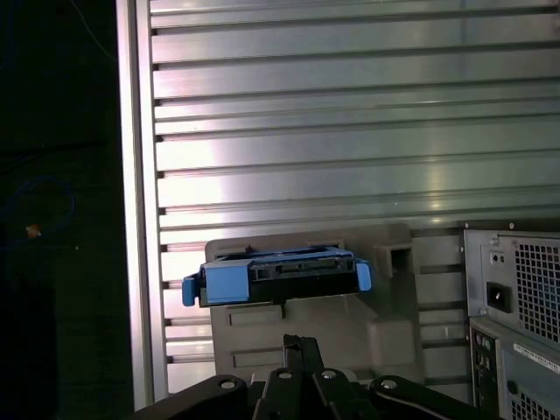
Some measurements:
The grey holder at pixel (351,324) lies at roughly 36.3 centimeters from the camera.
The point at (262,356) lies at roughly 35.2 centimeters from the camera.
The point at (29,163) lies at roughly 118.6 centimeters from the camera.
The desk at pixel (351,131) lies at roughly 37.5 centimeters from the camera.
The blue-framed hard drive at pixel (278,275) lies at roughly 21.7 centimeters from the camera.
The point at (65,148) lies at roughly 117.9 centimeters from the camera.
